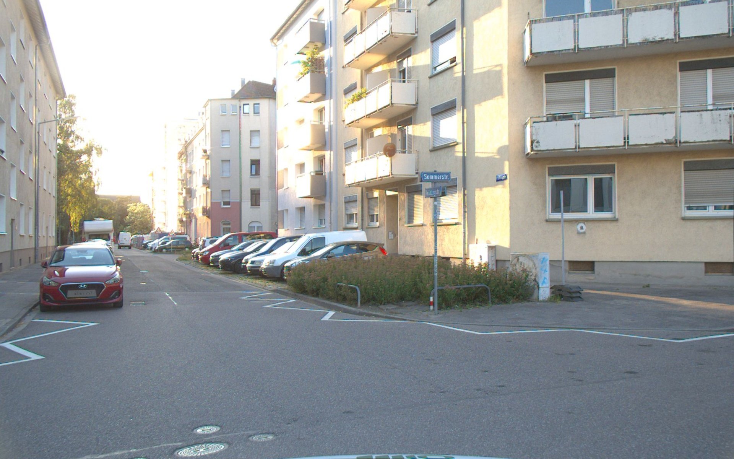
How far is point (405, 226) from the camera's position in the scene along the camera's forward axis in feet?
87.9

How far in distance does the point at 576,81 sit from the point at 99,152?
60.0 metres

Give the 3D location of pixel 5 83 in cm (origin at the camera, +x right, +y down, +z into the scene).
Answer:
(-1578, -580, 2654)

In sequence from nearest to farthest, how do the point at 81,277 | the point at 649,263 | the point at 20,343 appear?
the point at 20,343 → the point at 81,277 → the point at 649,263

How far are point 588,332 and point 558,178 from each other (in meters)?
13.2

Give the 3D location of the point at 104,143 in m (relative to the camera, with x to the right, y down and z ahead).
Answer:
(-30.25, -8.81, 69.59)

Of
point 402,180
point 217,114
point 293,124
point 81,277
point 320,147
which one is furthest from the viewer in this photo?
point 217,114

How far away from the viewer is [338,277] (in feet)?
52.2

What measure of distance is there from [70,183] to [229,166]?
59.9 ft

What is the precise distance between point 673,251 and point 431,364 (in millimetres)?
13694

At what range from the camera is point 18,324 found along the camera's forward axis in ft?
39.1

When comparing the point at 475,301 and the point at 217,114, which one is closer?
the point at 475,301

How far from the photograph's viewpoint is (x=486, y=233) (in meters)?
21.1

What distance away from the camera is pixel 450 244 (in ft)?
76.5

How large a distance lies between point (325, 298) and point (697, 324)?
337 inches

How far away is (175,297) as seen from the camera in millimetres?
17157

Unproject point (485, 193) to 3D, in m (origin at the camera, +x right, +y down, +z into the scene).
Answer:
(3.87, -1.05, 21.21)

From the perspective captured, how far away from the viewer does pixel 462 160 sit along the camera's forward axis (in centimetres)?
2249

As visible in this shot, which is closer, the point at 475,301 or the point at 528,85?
the point at 475,301

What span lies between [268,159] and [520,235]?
5783 cm

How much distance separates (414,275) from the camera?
15772mm

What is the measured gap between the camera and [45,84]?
4433cm

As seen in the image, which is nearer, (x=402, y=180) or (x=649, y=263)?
(x=649, y=263)
